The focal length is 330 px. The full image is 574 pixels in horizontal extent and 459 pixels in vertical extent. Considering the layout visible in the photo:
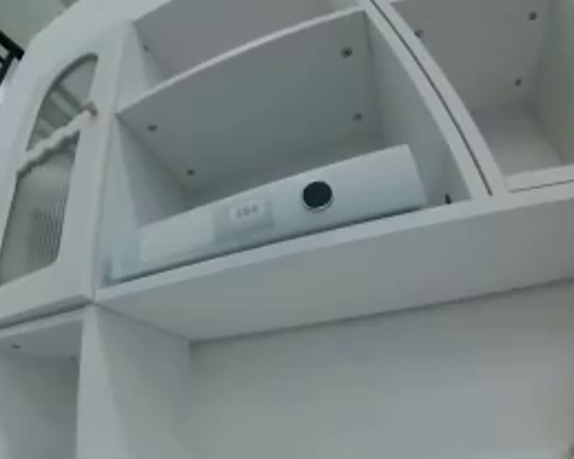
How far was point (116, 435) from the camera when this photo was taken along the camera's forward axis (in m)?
0.291

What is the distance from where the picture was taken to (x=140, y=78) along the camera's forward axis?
613 mm

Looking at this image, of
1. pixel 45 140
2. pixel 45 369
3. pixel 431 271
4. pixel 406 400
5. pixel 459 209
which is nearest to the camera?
pixel 459 209

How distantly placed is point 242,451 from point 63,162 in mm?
539

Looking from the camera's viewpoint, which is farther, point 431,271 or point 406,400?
point 406,400

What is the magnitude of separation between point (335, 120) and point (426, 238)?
1.164 feet

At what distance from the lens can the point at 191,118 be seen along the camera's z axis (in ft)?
1.752

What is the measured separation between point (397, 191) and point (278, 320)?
0.251 meters

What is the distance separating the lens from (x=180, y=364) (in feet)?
1.547

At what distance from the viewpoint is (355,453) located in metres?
0.397

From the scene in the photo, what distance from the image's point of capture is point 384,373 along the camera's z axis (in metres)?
0.443

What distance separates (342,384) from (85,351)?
34.5cm

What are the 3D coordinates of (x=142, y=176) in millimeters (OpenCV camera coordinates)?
(-227, -94, 517)

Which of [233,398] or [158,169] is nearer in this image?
[233,398]

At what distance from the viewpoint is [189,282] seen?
1.033ft

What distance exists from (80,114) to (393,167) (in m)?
0.506

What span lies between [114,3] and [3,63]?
1.143m

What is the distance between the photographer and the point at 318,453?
40.5cm

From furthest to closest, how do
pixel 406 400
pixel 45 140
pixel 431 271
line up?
pixel 45 140 → pixel 406 400 → pixel 431 271

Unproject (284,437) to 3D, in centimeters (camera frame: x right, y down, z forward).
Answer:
(1.0, 29.1, 42.4)

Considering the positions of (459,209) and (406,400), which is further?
(406,400)

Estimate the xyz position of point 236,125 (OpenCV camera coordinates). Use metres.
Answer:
(-0.080, -0.176, 0.567)

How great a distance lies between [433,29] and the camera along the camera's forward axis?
0.465 m
